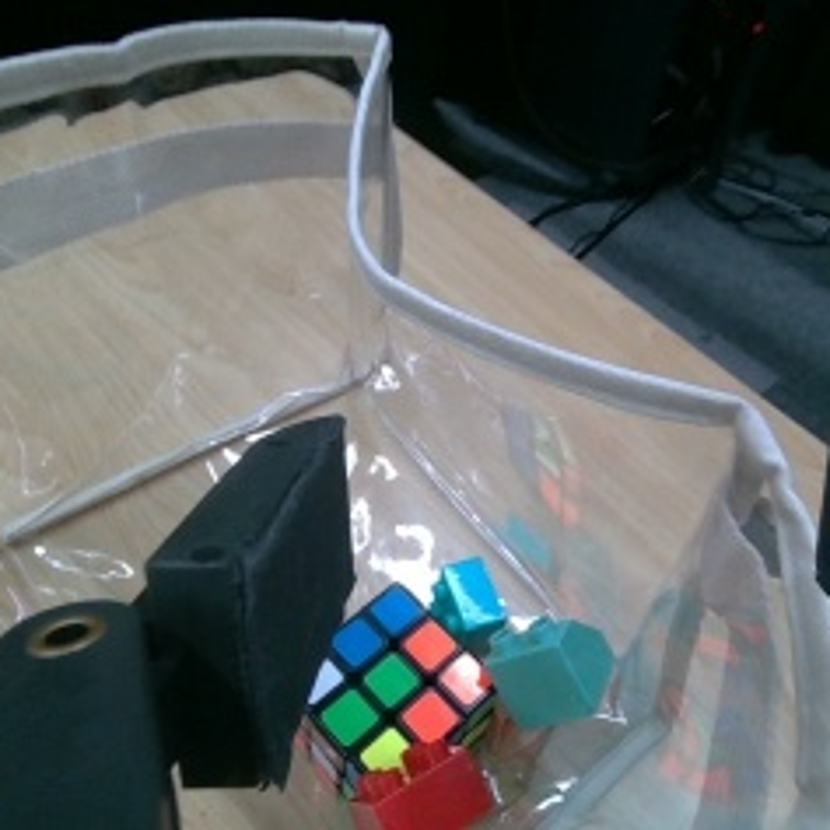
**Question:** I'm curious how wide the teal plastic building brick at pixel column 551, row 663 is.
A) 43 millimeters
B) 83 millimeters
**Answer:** A) 43 millimeters

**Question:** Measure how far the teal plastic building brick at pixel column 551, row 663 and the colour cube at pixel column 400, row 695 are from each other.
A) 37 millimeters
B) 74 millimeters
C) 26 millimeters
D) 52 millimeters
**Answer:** D) 52 millimeters

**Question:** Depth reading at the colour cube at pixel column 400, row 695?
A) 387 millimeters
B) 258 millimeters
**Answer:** B) 258 millimeters

